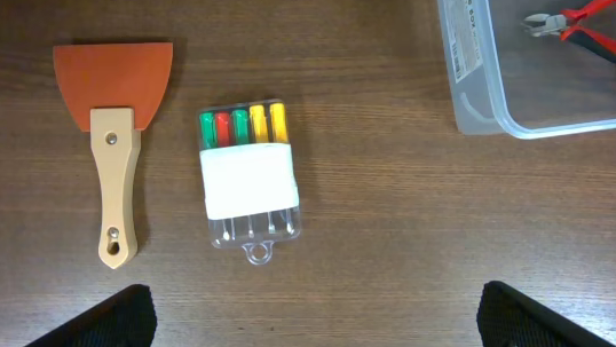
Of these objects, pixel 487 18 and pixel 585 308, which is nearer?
pixel 487 18

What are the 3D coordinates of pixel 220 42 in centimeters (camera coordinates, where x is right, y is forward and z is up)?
(-7.3, 31.4, 11.0)

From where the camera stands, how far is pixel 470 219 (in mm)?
305

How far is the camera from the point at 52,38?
320 millimetres

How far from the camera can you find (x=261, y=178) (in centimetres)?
28.4

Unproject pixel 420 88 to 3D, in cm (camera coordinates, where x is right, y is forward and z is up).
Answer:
(9.4, 30.6, 7.0)

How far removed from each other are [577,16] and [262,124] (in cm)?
26.5

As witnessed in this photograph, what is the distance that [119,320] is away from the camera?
0.266ft

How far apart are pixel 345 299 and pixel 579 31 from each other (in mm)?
286

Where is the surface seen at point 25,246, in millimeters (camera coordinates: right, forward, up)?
(-240, 321, -62)

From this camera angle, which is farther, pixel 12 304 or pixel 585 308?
pixel 12 304

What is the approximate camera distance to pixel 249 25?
1.026 ft

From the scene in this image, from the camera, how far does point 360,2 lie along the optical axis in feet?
1.013

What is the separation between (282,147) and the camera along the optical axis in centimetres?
28.8

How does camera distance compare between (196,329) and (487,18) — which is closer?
(487,18)

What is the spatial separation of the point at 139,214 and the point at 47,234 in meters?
0.081

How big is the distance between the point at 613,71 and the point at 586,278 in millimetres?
174

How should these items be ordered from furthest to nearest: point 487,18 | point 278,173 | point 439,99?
point 439,99 → point 278,173 → point 487,18

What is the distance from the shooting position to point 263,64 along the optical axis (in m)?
0.312

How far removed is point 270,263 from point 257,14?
8.24 inches

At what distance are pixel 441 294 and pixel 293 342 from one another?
13.0 cm

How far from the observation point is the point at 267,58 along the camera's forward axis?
312 millimetres

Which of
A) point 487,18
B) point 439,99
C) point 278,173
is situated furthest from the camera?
point 439,99
